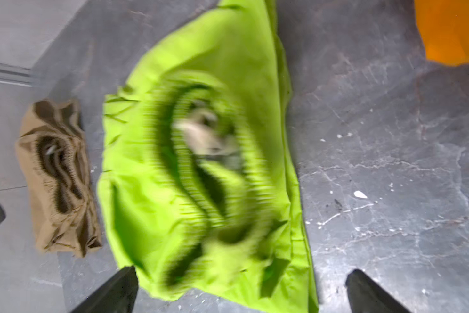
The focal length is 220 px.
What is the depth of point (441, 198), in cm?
14.6
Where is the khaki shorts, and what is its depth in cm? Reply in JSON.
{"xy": [58, 179], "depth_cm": 41.8}
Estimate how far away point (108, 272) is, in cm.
40.6
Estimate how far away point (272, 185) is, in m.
0.15
